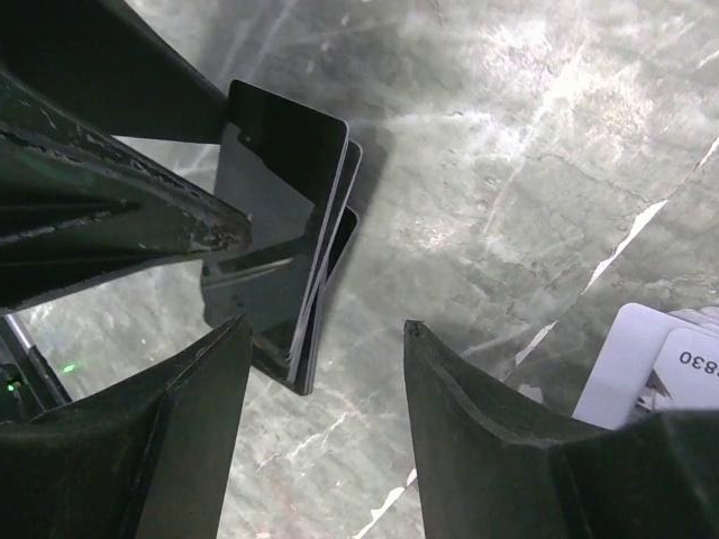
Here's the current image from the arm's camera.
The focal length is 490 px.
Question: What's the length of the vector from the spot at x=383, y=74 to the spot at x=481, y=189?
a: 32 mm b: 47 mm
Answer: b: 47 mm

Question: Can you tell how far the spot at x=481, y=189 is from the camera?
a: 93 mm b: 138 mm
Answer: b: 138 mm

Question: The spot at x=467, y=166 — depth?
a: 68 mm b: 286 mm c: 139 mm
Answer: c: 139 mm

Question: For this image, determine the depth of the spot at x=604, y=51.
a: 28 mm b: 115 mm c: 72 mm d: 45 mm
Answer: b: 115 mm

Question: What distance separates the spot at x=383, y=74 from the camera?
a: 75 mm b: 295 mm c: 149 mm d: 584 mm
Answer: c: 149 mm

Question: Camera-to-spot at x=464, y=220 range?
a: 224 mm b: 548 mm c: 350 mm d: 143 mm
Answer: d: 143 mm

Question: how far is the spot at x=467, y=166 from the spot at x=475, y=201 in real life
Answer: 10 mm

